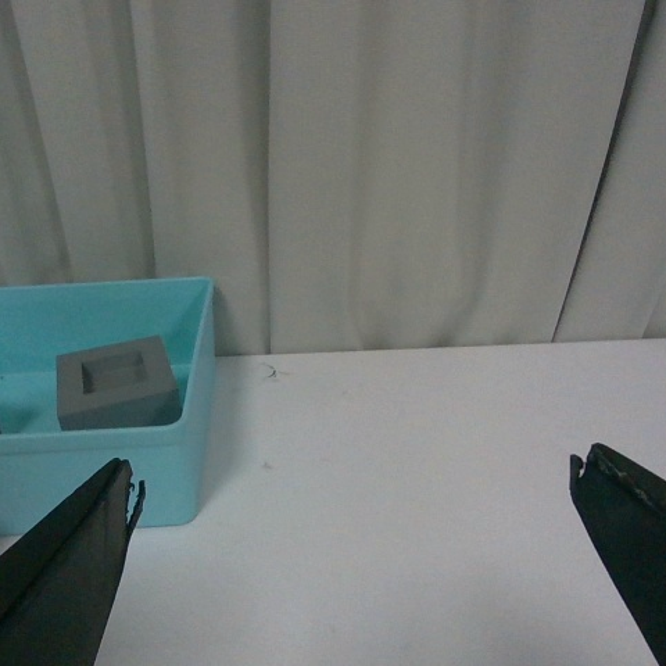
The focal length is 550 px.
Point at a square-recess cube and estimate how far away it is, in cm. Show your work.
Pixel: (122, 385)
Edges: (58, 397), (173, 378)
Span in pixels = sqrt((173 - 58)**2 + (397 - 378)**2) = 117 px
Actual span ~ 8.7 cm
Depth = focal length * actual span / span in pixels = 550 * 8.7 / 117 = 40.9 cm
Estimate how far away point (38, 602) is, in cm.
6.9
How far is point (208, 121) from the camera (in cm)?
47.7
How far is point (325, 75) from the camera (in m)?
0.45
